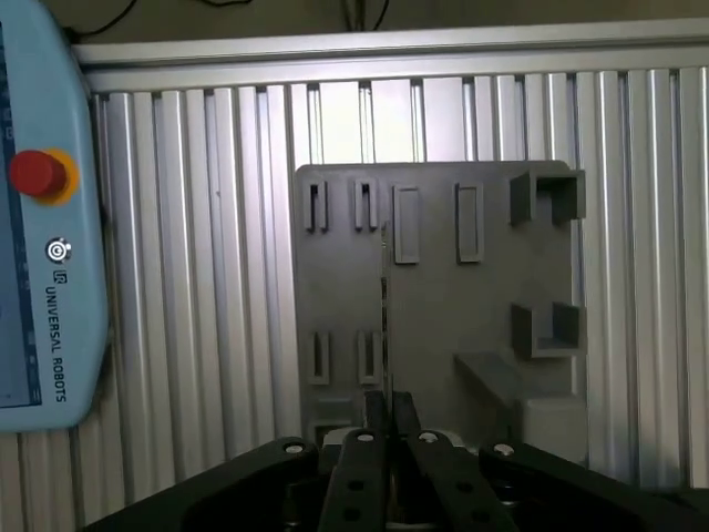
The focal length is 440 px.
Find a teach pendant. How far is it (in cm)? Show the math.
Position in the image: (45, 221)
Endpoints: (54, 22), (54, 428)
Apparent size = 428 - 22 = 406 px
Physical size ~ 27.8 cm
Depth = focal length * physical size / apparent size = 440 * 27.8 / 406 = 30.1 cm
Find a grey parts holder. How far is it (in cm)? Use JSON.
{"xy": [443, 298], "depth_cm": 32.8}
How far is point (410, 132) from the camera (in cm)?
33.4
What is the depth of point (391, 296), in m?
0.33
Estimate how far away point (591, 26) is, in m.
0.33
